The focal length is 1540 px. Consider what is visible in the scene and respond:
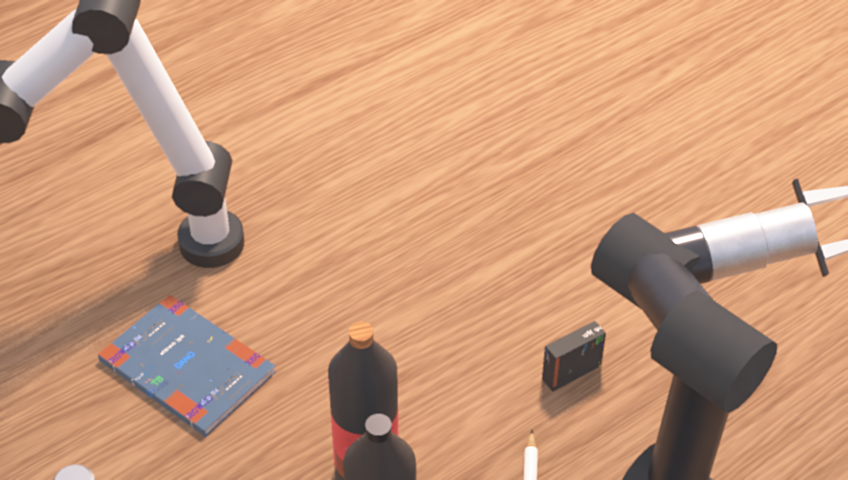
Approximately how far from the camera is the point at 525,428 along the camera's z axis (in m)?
2.161

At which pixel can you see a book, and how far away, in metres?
(187, 364), 2.215 metres

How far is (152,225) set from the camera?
2421mm

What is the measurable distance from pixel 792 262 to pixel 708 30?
557mm

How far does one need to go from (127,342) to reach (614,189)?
80.9cm

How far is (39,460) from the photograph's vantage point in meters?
2.121

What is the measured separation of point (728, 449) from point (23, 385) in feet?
3.295

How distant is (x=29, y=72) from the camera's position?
2049 mm

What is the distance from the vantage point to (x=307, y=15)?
277.1cm

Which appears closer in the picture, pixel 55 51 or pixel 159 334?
pixel 55 51

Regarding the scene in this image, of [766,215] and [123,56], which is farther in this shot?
[123,56]

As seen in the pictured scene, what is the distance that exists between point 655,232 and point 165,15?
122.0 centimetres

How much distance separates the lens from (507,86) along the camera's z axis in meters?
2.644

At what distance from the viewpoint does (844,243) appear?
6.255ft

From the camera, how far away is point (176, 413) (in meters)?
2.165

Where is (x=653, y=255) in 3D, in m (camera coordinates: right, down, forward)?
(0.278, 0.019, 1.862)

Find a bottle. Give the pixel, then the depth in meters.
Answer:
[360, 389], 1.903 meters

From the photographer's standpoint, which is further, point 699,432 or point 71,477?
point 71,477

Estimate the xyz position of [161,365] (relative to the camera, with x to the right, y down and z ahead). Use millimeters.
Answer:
(-378, 181, 2214)
